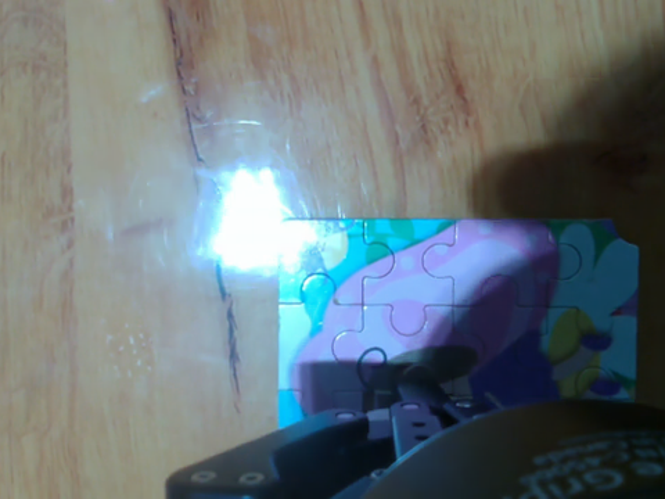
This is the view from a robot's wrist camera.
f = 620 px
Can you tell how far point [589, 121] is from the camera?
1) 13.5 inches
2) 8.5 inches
2)
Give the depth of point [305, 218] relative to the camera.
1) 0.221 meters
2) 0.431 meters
1)
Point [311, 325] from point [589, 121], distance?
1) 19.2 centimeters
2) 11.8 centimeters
2)
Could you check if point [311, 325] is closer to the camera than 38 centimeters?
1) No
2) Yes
2)
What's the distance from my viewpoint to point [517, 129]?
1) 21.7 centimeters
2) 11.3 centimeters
1)
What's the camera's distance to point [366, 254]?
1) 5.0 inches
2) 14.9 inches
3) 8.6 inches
3)
